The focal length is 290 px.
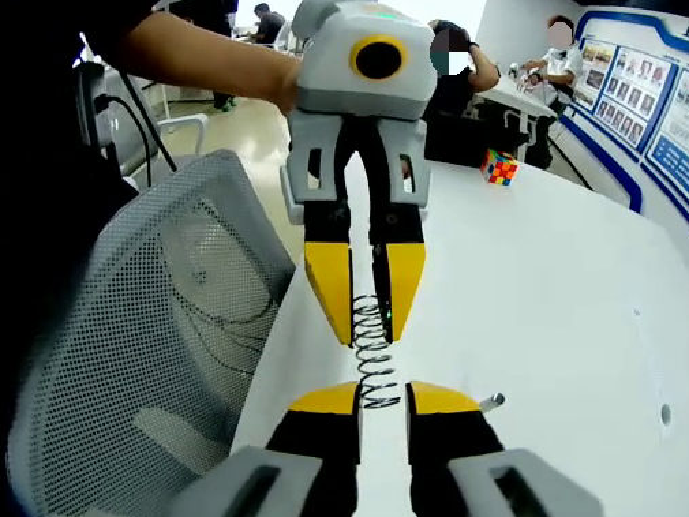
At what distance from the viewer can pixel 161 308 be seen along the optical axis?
0.723 ft

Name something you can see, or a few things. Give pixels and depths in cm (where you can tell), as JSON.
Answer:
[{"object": "spring", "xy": [374, 349]}, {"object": "grey mesh chair", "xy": [149, 362]}, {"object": "colour cube", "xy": [495, 167], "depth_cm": 51.5}]

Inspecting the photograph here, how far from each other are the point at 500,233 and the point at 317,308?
322 millimetres

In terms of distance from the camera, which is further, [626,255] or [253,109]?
[253,109]

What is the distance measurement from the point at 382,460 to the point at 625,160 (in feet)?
10.75

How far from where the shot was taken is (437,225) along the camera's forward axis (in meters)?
0.42

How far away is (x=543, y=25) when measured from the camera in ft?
7.90

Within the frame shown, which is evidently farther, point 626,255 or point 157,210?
point 626,255

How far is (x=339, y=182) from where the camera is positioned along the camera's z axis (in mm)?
149

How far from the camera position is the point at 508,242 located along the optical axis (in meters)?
0.41

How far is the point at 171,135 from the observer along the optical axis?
2199 mm

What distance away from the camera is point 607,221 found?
1.683ft

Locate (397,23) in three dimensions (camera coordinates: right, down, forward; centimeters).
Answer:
(2.0, -11.0, 10.0)

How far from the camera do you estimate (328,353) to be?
10.85 inches

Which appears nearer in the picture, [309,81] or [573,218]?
[309,81]

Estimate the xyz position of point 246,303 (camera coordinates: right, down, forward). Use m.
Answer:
(-0.111, 0.050, 0.307)

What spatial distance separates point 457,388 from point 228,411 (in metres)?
0.24

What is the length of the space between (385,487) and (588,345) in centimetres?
32.7
